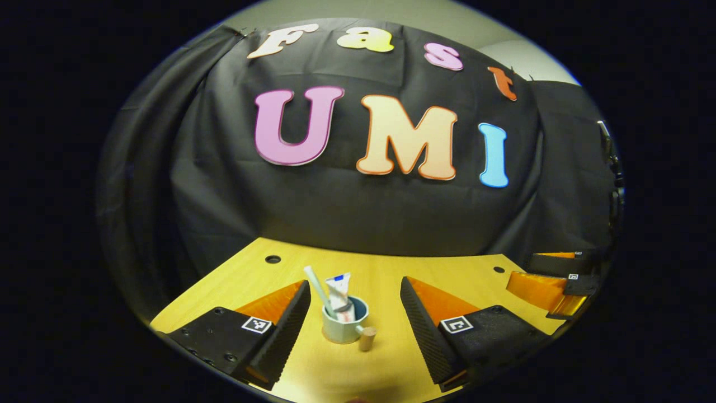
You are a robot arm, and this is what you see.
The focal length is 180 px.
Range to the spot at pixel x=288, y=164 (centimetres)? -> 52 centimetres
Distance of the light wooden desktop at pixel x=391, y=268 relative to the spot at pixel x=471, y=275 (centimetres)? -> 31 centimetres
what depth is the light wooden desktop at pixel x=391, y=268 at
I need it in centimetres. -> 52 centimetres
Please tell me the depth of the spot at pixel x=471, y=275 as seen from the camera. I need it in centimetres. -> 51 centimetres
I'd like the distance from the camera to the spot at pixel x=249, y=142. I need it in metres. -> 0.48 metres
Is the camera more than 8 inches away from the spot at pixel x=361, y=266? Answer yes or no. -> yes
